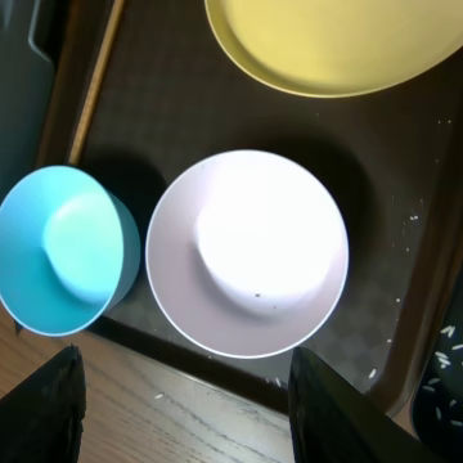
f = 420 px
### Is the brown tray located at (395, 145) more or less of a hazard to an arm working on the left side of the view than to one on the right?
Less.

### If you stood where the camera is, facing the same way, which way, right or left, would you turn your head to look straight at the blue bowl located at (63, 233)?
Left.

